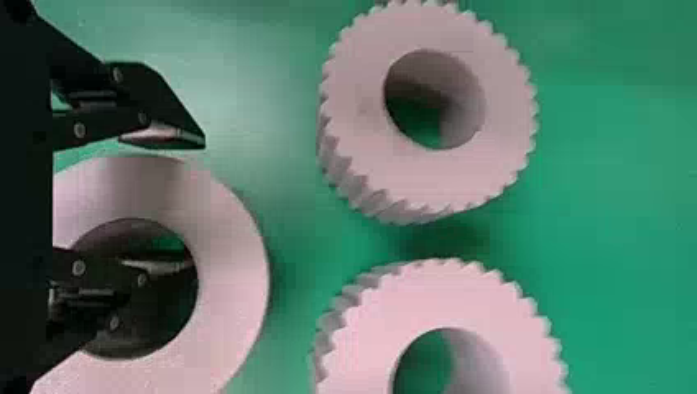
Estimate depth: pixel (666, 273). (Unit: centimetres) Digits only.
22.7

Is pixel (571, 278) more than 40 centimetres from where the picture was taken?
No.

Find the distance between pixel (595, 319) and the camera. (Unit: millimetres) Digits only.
212

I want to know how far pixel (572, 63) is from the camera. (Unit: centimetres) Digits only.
24.4

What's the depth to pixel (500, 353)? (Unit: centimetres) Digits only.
14.5

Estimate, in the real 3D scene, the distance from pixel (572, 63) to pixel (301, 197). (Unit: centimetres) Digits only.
21.0

